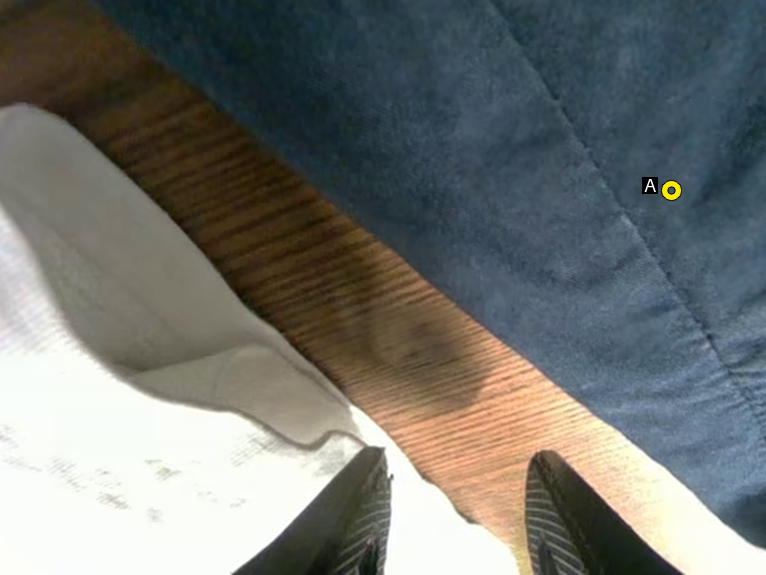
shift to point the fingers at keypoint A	right by 2.7cm, up by 5.5cm
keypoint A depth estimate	6.4cm
